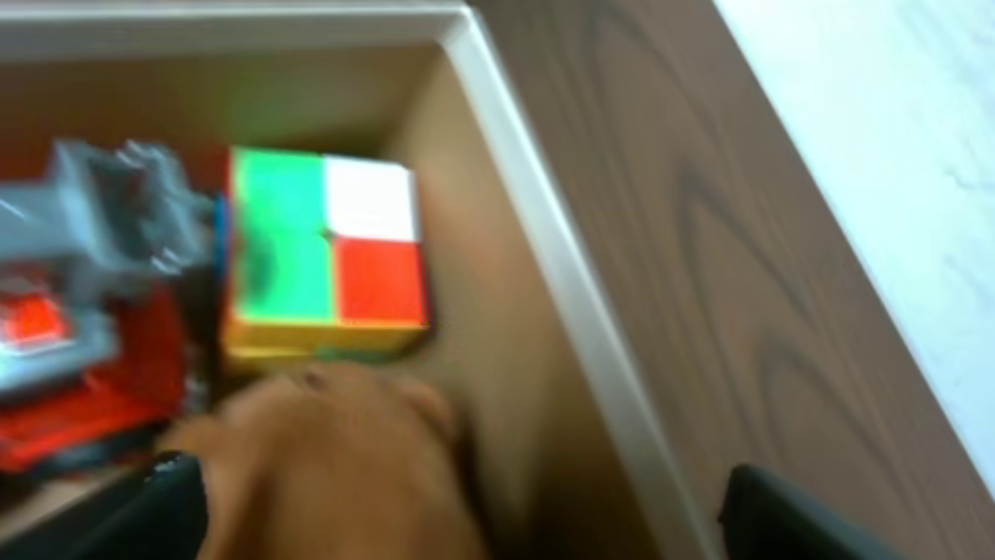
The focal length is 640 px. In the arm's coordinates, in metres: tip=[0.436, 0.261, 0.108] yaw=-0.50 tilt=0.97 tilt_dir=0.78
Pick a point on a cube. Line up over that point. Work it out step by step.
Cube: at (328, 280)
Where the gripper would land: (304, 557)
Offset right in the image ≈ -0.013 m (measured in the arm's xy plane; from this camera angle, the point appears right of the landing spot)
Offset up in the image ≈ 0.063 m
Image right, in the arm's axes = (cos(yaw), sin(yaw)) = (cos(-0.50), sin(-0.50)) = (0.878, -0.479)
Image up, in the arm's axes = (-sin(yaw), cos(yaw)) = (0.479, 0.878)
Move = offset right × image right + offset up × image up = -0.013 × (0.878, -0.479) + 0.063 × (0.479, 0.878) = (0.019, 0.062) m
Goal = tip + move = (0.436, 0.261) + (0.019, 0.062) = (0.455, 0.323) m
Length of the move = √(0.019² + 0.062²) = 0.065 m
Already lined up (within 0.02 m)? 0.065 ≥ 0.02, so no
